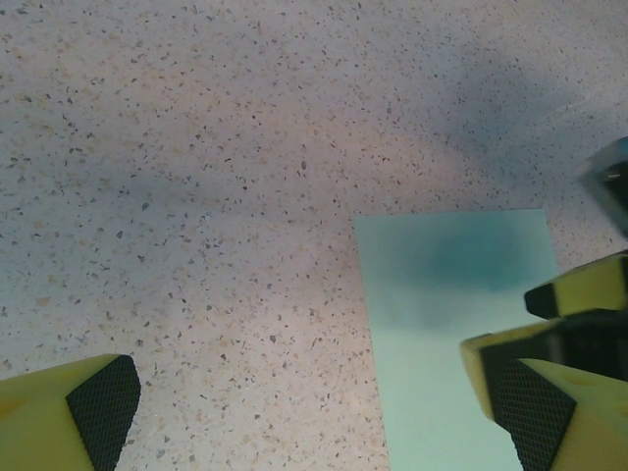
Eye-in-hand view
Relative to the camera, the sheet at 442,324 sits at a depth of 0.258 metres.
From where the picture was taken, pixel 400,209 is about 0.263 metres away.
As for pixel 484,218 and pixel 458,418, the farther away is pixel 484,218.
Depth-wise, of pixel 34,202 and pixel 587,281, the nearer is pixel 34,202.
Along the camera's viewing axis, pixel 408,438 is 0.231 metres out.
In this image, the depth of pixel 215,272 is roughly 0.203 metres.
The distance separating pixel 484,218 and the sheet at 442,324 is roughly 0.093 metres.
